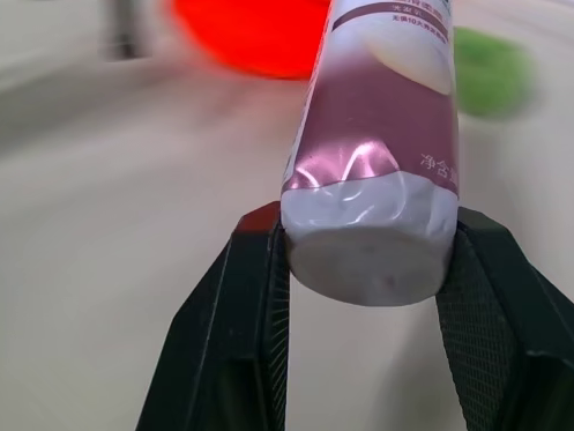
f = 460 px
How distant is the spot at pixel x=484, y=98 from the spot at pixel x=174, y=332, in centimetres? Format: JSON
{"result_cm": 20.2}
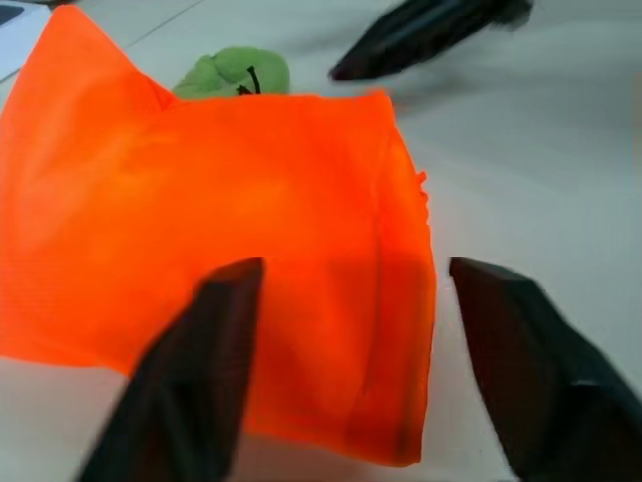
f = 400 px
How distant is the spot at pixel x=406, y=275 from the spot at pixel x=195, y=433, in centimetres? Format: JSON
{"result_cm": 6.8}
